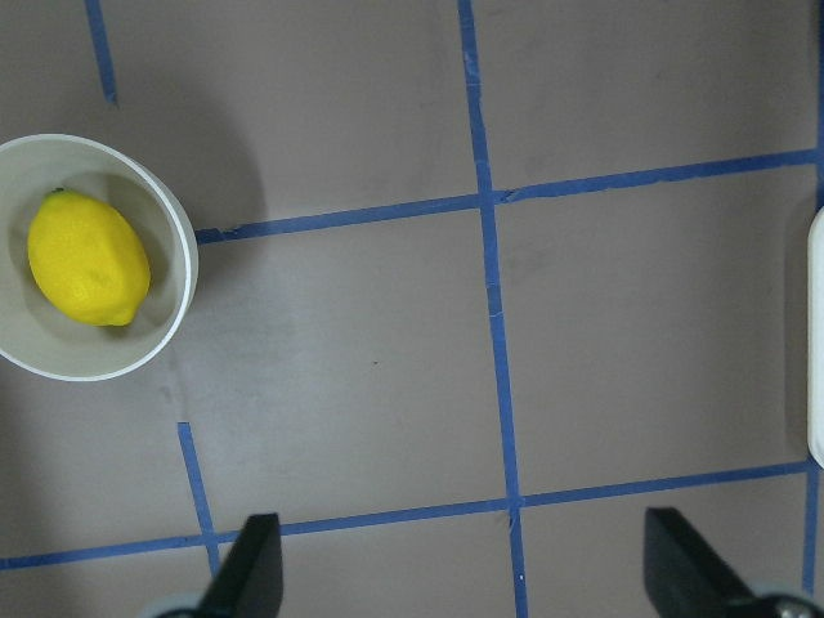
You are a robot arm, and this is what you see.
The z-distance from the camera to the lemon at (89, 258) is 37.2 cm.
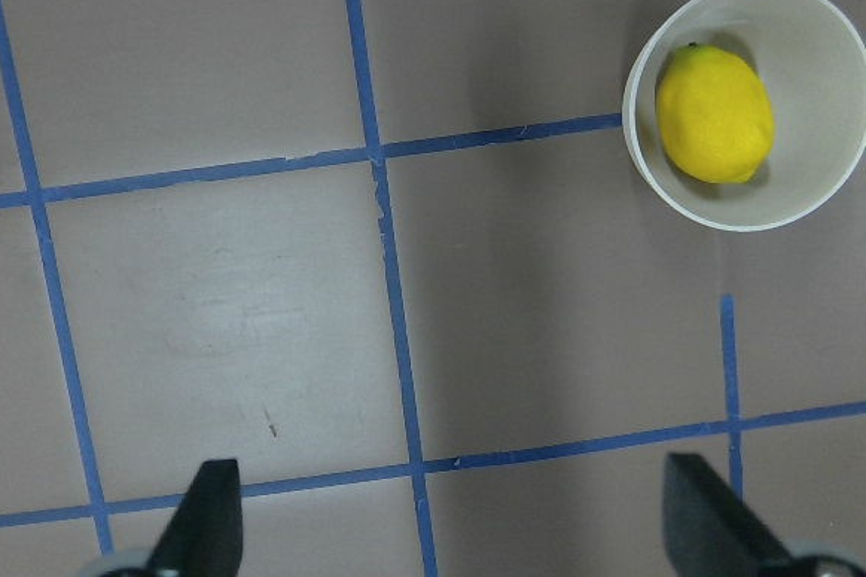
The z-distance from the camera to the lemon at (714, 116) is 42.6 cm.
